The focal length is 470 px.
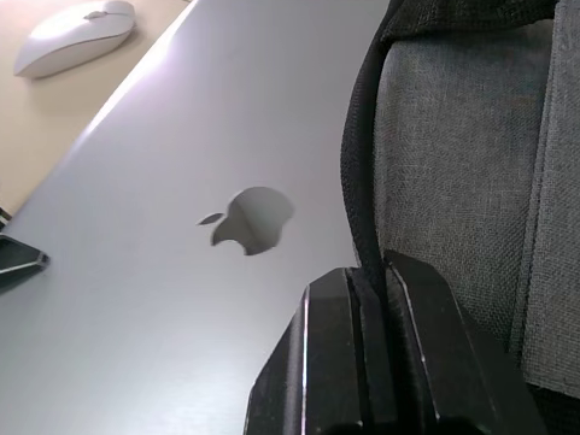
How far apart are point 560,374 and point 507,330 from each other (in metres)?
0.01

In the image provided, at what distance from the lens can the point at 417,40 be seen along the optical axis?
0.433 ft

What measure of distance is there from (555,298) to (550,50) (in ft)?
0.23

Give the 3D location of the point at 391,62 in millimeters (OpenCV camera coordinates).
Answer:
(28, -42, 129)

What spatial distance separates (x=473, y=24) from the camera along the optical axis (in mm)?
129

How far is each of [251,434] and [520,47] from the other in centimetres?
11.7

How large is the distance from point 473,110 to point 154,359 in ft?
0.35

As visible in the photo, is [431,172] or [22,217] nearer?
[431,172]

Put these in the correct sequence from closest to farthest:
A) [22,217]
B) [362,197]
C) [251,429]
1. [251,429]
2. [362,197]
3. [22,217]

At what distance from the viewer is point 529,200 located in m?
0.10

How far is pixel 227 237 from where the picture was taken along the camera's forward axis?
153mm

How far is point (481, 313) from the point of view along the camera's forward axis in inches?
3.53

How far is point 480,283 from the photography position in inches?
3.70

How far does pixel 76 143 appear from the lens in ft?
0.78

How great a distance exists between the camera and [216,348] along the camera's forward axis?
0.416 ft

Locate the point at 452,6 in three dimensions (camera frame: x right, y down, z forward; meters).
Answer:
(0.045, -0.058, 0.130)

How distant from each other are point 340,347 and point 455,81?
87mm

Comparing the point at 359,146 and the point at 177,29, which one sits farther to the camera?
the point at 177,29

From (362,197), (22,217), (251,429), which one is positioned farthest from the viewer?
(22,217)

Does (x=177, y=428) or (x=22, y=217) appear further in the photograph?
(x=22, y=217)

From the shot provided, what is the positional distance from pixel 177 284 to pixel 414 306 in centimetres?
9.5

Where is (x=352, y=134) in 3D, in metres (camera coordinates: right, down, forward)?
(0.015, -0.020, 0.115)

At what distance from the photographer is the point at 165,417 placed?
12.0cm
